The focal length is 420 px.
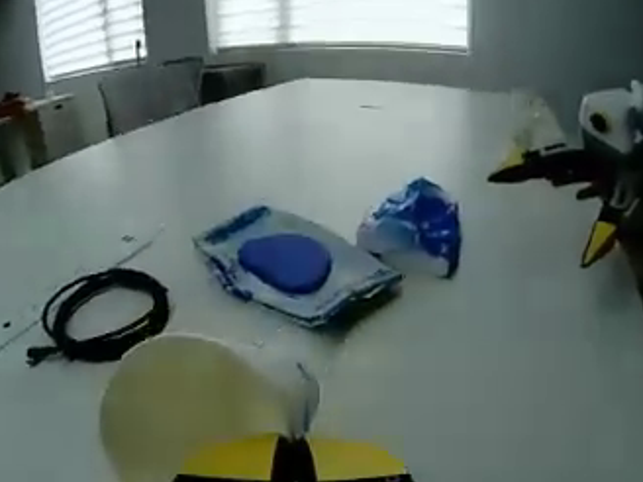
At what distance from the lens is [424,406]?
26.6 cm

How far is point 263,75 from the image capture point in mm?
2577

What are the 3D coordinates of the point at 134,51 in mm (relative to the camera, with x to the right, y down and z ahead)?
(-1588, -1635, 3033)

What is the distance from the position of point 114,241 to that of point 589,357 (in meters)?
0.543

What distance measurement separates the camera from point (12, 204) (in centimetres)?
64.3

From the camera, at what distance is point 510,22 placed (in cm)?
181.5

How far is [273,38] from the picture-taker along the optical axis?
2491mm

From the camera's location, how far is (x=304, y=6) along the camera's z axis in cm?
230.2

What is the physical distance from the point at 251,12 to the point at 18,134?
214.9cm

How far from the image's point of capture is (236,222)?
472mm

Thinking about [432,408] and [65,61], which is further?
[65,61]

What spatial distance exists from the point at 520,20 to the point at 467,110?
114.8 centimetres

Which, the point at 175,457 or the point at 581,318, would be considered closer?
the point at 175,457

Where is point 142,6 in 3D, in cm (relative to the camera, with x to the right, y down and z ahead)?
(-142.5, -190.6, 273.6)

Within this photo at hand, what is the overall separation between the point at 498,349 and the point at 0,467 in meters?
0.396

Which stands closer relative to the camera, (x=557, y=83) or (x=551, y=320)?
(x=551, y=320)

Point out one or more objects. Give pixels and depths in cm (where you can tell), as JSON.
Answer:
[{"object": "white table", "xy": [506, 373], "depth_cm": 28.6}, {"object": "cable", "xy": [104, 314]}, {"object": "white paper cup", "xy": [197, 414], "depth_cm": 11.0}, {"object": "white power strip", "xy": [20, 324], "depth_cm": 33.9}]

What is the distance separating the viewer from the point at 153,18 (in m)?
2.747
